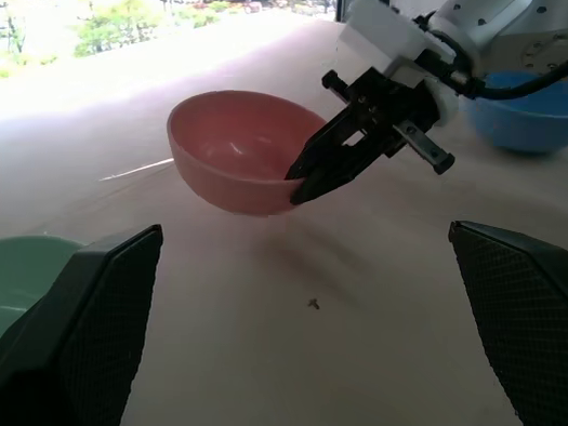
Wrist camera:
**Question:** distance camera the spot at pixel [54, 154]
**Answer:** 42.4 centimeters.

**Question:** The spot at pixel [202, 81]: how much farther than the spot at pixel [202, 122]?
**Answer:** 24.3 centimeters.

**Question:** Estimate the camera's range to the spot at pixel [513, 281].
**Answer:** 7.9 centimeters.

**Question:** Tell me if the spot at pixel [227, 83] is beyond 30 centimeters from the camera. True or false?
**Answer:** True.

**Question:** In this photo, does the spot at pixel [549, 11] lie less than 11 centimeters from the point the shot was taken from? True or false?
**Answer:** False.

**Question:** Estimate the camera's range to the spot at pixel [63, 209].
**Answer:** 35.1 centimeters.

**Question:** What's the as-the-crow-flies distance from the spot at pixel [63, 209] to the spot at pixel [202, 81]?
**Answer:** 31.1 centimeters.

